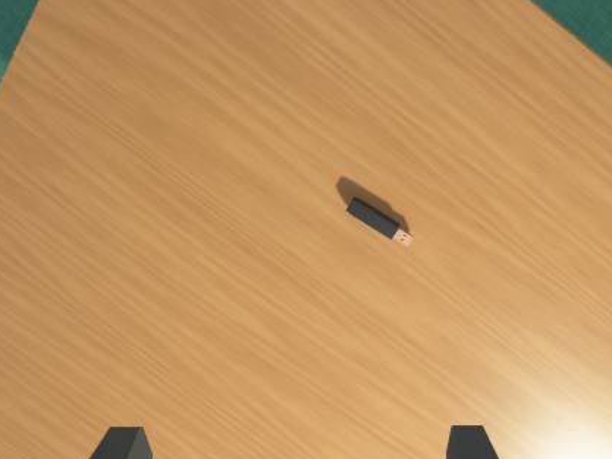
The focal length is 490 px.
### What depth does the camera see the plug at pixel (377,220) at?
0.342 m

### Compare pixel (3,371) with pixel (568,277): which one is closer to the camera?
Pixel (568,277)

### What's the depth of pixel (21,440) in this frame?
0.474 m

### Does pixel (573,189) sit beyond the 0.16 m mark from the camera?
Yep

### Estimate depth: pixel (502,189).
0.330 m

